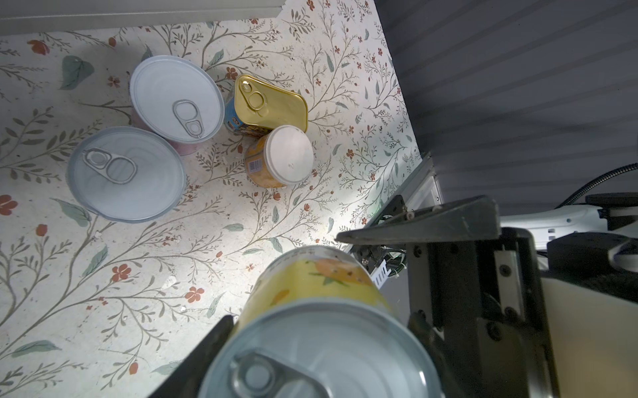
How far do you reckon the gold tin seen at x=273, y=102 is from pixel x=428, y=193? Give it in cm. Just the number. 52.7
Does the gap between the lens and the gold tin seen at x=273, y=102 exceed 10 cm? yes
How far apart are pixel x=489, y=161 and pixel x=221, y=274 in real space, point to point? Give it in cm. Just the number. 65.1
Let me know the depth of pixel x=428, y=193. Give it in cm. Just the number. 64.3
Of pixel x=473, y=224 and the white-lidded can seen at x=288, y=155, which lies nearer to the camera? pixel x=473, y=224
